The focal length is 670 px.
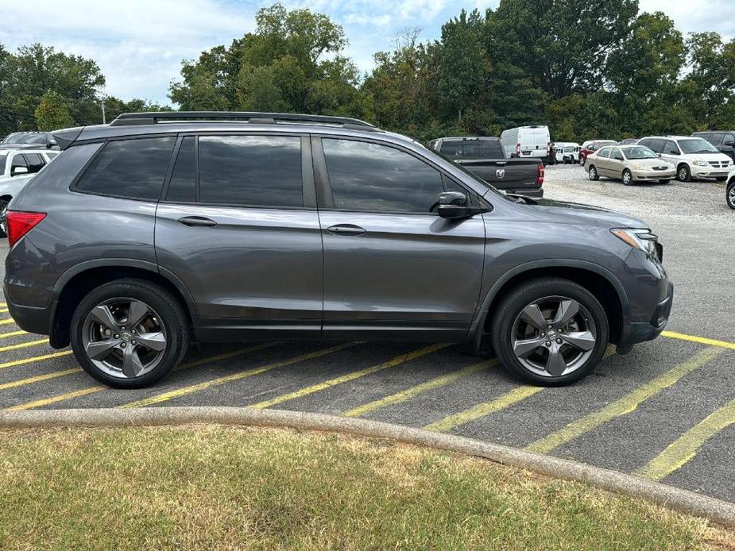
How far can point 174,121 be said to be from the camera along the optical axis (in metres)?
4.93

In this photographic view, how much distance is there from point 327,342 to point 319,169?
1783mm

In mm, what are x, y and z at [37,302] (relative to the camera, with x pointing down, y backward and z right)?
(182, -4574, -2259)

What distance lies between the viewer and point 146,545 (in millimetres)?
2717

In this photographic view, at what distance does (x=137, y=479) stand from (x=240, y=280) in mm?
1665

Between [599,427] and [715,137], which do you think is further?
[715,137]

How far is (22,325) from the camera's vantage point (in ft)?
15.3

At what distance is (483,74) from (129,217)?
7298cm

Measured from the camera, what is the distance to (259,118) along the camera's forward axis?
4.91 meters

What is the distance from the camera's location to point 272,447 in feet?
11.6

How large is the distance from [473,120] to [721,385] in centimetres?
6954

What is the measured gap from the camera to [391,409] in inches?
171

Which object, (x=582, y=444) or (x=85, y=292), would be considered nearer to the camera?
(x=582, y=444)

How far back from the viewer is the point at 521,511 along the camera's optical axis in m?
2.96

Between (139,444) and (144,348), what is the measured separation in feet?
4.10

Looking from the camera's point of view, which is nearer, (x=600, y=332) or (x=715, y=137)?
(x=600, y=332)

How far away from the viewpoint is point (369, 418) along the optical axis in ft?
13.8

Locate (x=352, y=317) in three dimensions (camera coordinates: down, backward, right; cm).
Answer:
(30, -464, -11)

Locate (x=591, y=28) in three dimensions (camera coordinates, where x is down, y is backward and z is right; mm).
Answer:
(-27691, -74688, 25069)

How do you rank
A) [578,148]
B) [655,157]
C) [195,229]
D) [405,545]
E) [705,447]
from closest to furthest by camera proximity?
1. [405,545]
2. [705,447]
3. [195,229]
4. [655,157]
5. [578,148]

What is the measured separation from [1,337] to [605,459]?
17.2 feet

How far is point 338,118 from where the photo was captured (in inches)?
201

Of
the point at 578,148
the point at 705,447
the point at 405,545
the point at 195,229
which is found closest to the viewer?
the point at 405,545
